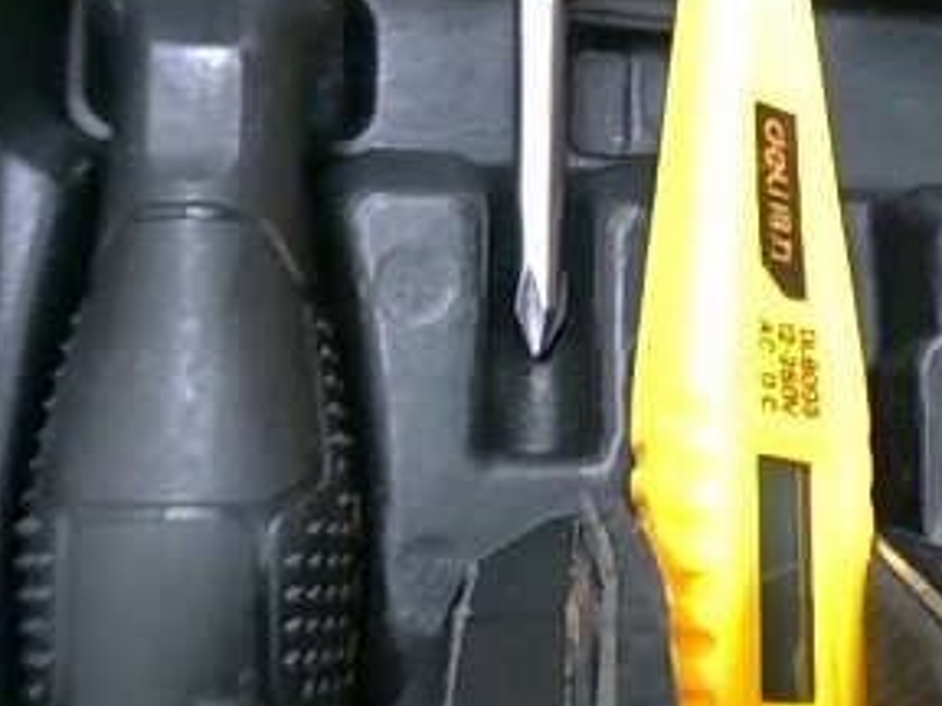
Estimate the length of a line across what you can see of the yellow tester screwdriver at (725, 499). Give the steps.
Actual size ≈ 1.8 cm
Endpoints: (636, 503), (871, 493)
Apparent size = √((871 - 636)² + (503 - 493)²) = 235 px
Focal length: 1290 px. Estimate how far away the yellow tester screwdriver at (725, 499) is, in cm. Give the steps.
Distance from the camera = focal length × actual size / apparent size = 1290 × 1.8 / 235 = 9.9 cm
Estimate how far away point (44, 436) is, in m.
0.091
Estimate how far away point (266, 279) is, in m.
0.093
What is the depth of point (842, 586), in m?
0.095
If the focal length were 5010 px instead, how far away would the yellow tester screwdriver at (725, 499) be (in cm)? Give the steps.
Distance from the camera = focal length × actual size / apparent size = 5010 × 1.8 / 235 = 38.4 cm
